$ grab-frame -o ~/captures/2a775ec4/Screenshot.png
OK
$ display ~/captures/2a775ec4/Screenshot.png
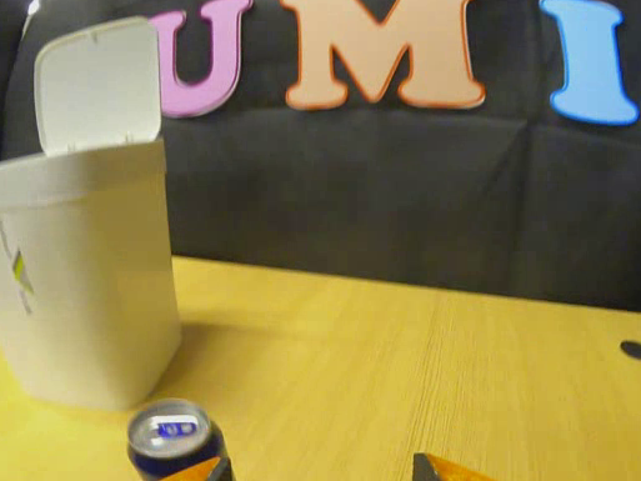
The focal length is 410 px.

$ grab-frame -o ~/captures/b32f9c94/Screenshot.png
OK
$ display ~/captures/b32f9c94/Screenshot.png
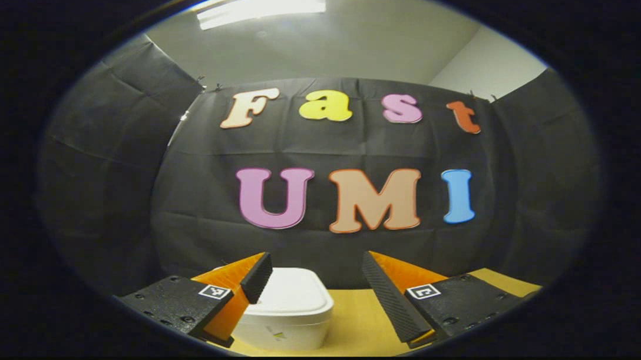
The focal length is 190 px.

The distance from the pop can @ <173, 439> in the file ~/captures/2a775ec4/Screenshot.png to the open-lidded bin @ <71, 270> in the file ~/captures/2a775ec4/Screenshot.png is 18.1 centimetres.
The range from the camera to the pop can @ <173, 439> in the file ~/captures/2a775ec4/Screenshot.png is 18.9 centimetres.
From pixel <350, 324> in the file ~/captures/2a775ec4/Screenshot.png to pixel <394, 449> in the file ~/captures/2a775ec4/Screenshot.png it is 24.5 centimetres.
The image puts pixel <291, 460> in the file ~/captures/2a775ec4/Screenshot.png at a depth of 27.4 centimetres.
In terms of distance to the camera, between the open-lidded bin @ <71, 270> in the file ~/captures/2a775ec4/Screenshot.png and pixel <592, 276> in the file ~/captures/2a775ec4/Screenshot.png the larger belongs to pixel <592, 276> in the file ~/captures/2a775ec4/Screenshot.png.
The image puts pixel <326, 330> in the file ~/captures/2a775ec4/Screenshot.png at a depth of 50.5 centimetres.
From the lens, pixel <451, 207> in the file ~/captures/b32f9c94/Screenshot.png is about 58.9 centimetres away.
